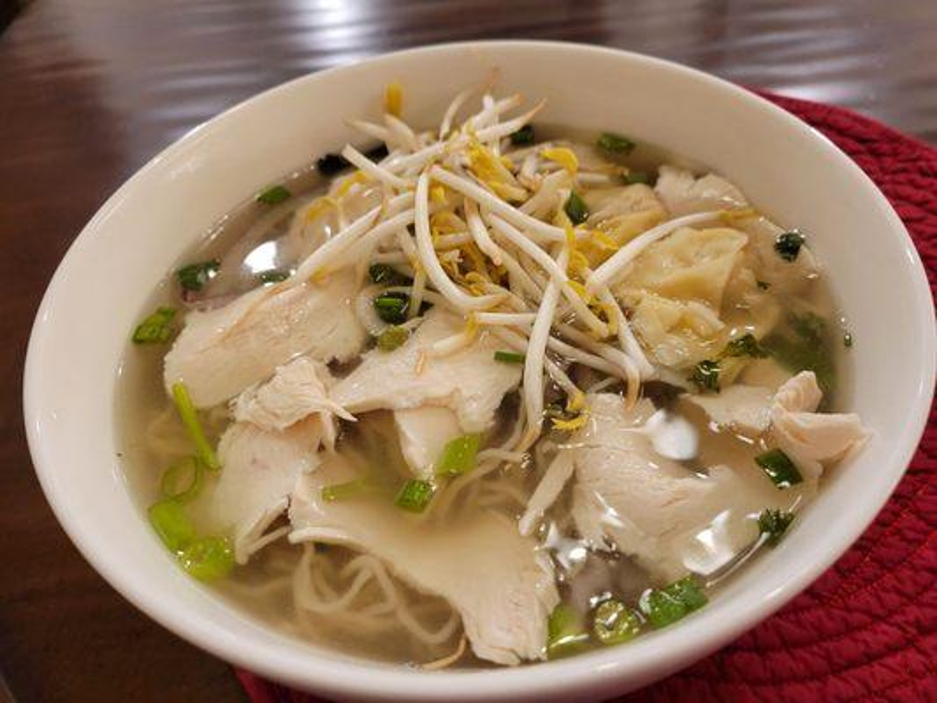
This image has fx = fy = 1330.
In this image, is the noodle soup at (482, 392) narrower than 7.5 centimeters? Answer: no
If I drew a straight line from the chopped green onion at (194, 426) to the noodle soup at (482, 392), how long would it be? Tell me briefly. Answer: The distance is about 6.8 centimeters.
